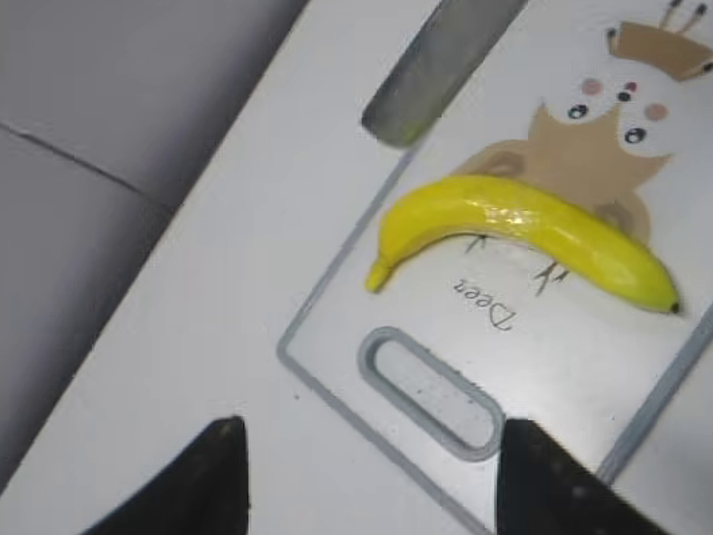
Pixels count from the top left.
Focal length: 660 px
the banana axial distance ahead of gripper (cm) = 28.7
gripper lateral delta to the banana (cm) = 6.9 to the right
